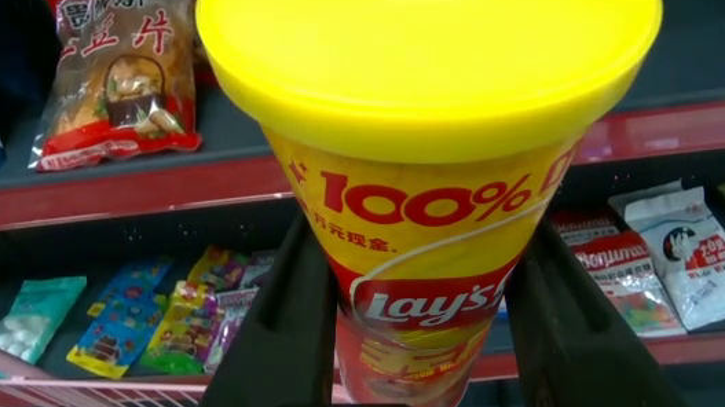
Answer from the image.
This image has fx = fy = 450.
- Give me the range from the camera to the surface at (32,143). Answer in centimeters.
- Estimated at 54.5 cm.
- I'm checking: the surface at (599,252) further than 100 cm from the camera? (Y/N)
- N
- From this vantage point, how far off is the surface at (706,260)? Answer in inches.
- 26.2 in.
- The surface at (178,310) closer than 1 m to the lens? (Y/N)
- Y
